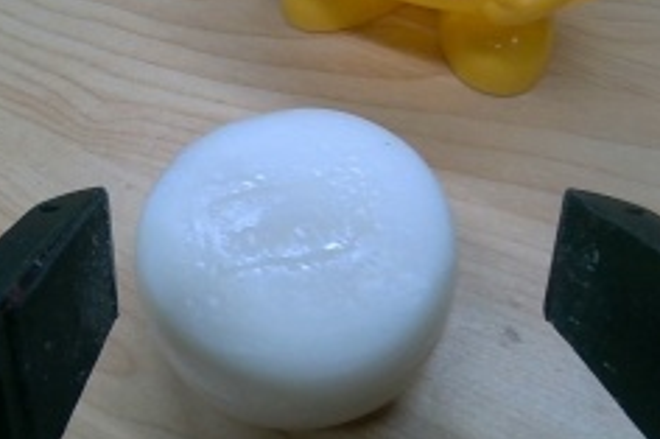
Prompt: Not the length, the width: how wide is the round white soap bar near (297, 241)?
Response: 59 millimetres.

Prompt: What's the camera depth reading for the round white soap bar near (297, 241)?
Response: 116 millimetres.

